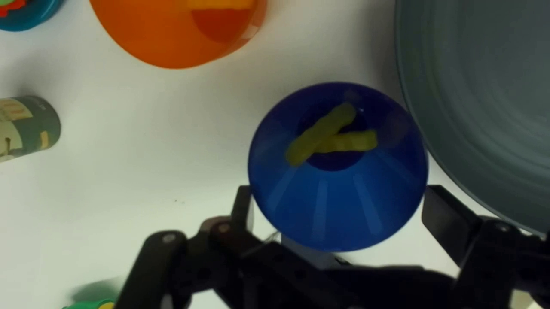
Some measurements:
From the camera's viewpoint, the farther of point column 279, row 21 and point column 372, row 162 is point column 279, row 21.
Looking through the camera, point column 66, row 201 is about 26.8 centimeters away.
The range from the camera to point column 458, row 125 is 18.9 centimeters.
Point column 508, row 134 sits 19.3 centimeters from the camera.
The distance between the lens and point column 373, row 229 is 15.1 centimeters.
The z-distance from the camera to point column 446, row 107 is 18.6 centimeters.
